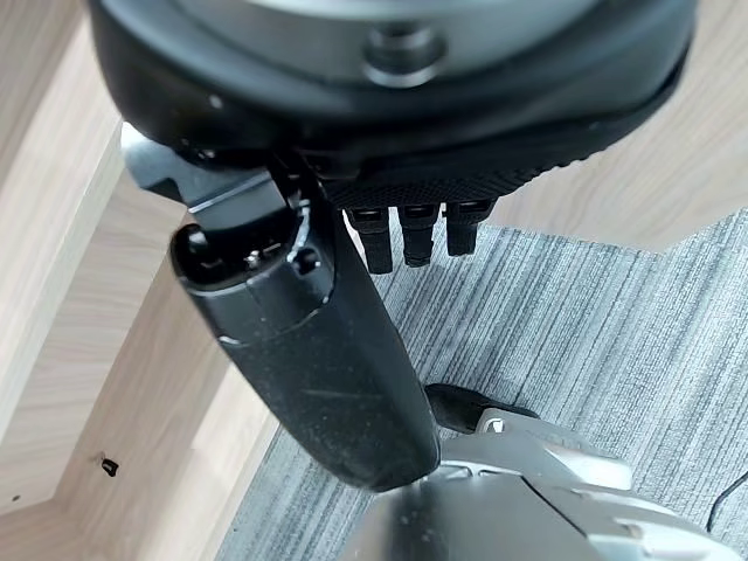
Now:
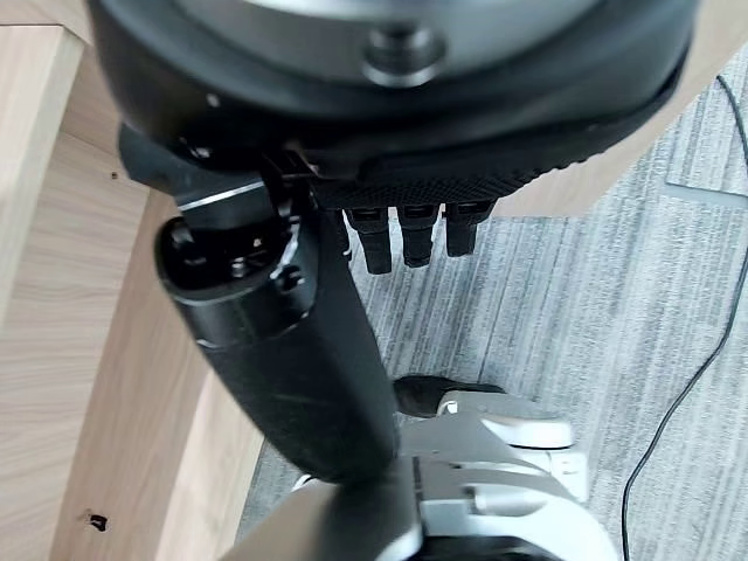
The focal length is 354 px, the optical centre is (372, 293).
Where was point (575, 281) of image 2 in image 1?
[636, 318]
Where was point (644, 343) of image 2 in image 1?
[698, 396]
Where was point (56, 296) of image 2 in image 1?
[113, 239]
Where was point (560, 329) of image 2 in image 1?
[611, 365]
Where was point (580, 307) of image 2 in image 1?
[636, 347]
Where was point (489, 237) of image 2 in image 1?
[551, 257]
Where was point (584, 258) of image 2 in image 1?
[651, 297]
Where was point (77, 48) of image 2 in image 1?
out of view
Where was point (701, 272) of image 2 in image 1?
out of view
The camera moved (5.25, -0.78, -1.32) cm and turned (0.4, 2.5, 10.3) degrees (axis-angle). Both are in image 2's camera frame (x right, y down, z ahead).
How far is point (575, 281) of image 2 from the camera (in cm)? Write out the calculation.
In image 1: (636, 318)
Lens distortion: small
With the camera's turn undone = (636, 318) rotated by (-0.4, -2.5, -10.3) degrees = (613, 275)
Shift in x = 613 - 575 = 38 px
Pixels from centre = 613 - 372 = 241 px
Depth = (focal length × move right - pixels from centre × move ahead) / shift = (354 × 5.25 - 241 × (-1.32)) / 38 = (1858.5 - (-318.12)) / 38 = 2176.62 / 38 = 57.3 cm
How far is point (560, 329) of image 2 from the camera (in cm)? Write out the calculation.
In image 1: (611, 365)
Lens distortion: small
With the camera's turn undone = (611, 365) rotated by (-0.4, -2.5, -10.3) degrees = (598, 324)
Shift in x = 598 - 560 = 38 px
Pixels from centre = 598 - 372 = 226 px
Depth = (focal length × move right - pixels from centre × move ahead) / shift = (354 × 5.25 - 226 × (-1.32)) / 38 = (1858.5 - (-298.32)) / 38 = 2156.82 / 38 = 56.8 cm
